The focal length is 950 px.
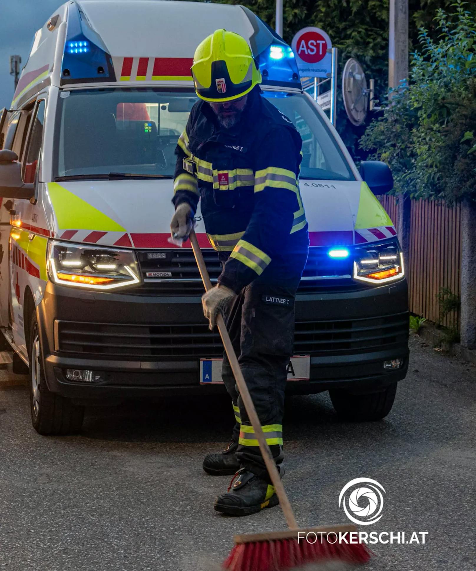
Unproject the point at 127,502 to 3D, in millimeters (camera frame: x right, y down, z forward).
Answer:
(-495, 976, 4285)

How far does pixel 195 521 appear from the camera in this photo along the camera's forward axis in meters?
4.02

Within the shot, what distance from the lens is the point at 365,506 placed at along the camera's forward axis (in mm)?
4203

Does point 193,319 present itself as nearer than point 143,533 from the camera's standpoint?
No

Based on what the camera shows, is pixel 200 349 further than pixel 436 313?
No

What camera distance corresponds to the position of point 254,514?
4.16m

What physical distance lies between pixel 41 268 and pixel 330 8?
18125 millimetres

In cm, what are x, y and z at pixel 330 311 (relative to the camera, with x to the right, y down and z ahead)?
(50, 14, 519)

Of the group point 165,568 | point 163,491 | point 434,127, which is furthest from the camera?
point 434,127

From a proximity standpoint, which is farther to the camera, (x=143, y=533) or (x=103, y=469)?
(x=103, y=469)

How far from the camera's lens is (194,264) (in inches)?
200

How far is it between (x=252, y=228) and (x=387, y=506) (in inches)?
53.8

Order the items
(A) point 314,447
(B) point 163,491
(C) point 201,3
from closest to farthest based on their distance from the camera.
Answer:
(B) point 163,491
(A) point 314,447
(C) point 201,3

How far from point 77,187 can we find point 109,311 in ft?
2.92

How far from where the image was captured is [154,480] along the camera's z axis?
462 centimetres

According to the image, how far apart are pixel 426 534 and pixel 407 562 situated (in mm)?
323

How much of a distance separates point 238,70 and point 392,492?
2.03 metres

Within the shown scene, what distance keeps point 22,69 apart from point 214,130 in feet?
14.0

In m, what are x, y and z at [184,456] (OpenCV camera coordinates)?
(-0.28, 0.91, 5.07)

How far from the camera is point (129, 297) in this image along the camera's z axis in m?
4.98

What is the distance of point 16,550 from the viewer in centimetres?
370

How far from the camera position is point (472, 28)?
8547mm

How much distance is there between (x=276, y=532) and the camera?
10.8 feet
